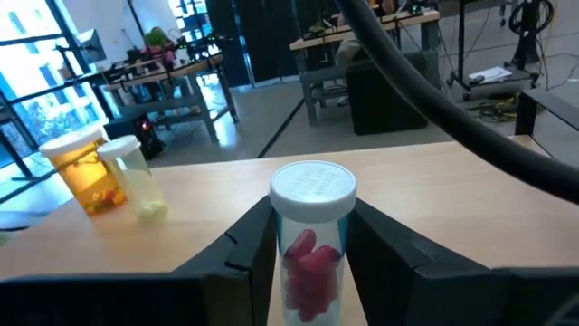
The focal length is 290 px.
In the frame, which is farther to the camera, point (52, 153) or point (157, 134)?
point (157, 134)

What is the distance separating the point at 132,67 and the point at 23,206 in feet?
5.64

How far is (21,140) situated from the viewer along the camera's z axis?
341.5 cm

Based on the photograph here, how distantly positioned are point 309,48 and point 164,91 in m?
1.81

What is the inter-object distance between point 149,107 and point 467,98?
3275mm

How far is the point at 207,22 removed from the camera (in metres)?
4.11

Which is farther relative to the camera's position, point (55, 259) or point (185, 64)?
point (185, 64)

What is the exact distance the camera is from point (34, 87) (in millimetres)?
3399

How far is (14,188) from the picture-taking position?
10.483 feet

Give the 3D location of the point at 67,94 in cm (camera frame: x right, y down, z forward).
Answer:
(-277.2, -84.8, 366.7)

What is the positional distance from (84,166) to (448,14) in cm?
314.7

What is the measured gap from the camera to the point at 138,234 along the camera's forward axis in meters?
0.21

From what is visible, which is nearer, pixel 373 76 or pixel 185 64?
pixel 373 76

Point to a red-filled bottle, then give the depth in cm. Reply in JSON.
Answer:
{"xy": [310, 240], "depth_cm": 9.0}

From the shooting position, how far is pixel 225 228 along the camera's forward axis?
0.638ft

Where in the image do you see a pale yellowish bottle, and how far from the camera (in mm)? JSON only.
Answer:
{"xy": [136, 179], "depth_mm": 214}

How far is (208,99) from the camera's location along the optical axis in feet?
12.35

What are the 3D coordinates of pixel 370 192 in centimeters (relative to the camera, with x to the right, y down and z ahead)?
(5.4, 2.0, 19.3)

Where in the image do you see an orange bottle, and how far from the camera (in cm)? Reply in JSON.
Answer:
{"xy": [83, 172], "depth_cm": 23.8}

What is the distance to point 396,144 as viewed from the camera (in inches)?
89.26
